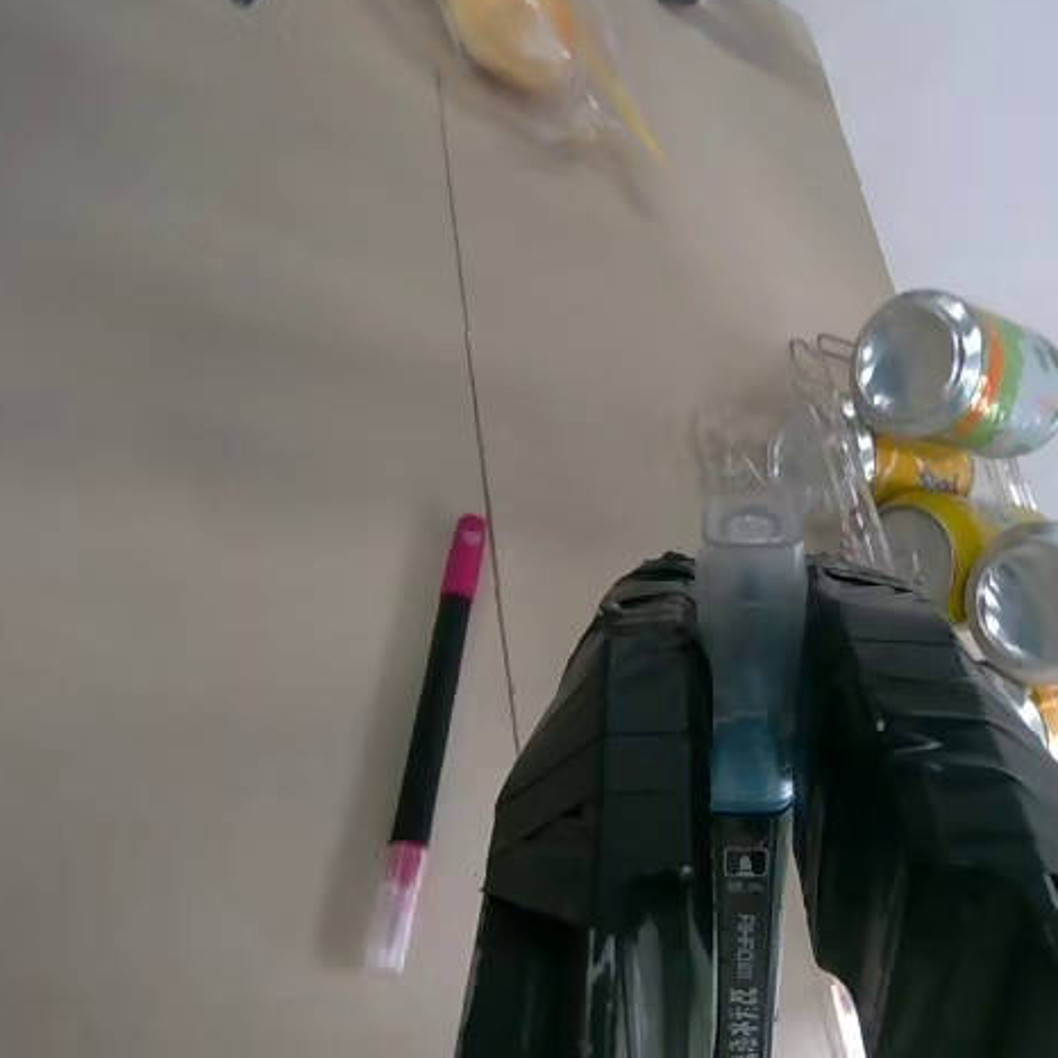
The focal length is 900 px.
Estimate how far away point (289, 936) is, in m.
0.23
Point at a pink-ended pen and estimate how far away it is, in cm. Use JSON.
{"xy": [398, 893], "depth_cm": 25.2}
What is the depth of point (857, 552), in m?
0.37
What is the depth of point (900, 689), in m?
0.07
